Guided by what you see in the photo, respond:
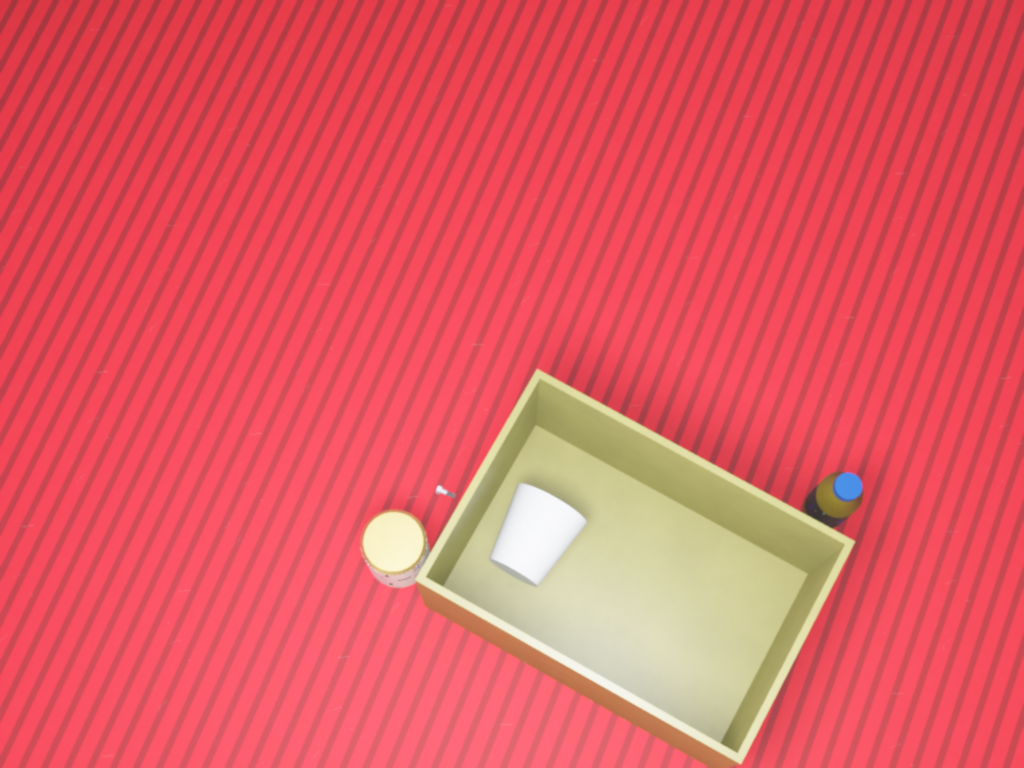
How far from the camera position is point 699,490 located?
6.058 feet

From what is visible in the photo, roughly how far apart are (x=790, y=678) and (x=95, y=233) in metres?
0.99

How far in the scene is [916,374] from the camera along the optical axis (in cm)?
200.1

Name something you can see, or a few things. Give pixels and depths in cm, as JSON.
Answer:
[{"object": "can", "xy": [394, 547], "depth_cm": 183.3}]

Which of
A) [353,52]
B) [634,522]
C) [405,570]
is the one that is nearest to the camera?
[405,570]

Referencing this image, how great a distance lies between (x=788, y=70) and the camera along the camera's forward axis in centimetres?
210.2

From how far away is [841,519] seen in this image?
188.2 centimetres

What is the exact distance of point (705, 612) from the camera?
1924 millimetres

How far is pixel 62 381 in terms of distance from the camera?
78.43 inches

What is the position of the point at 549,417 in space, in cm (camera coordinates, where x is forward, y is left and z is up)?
(190.7, -4.3, -3.9)

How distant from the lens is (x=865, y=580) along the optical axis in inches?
76.27

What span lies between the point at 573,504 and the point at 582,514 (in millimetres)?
16

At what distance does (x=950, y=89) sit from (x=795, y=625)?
0.75 m

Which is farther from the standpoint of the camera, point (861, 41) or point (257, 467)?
point (861, 41)

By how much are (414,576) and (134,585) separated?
333mm

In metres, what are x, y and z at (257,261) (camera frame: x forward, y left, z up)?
(2.032, 0.313, 0.151)

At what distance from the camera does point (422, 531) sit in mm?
1839
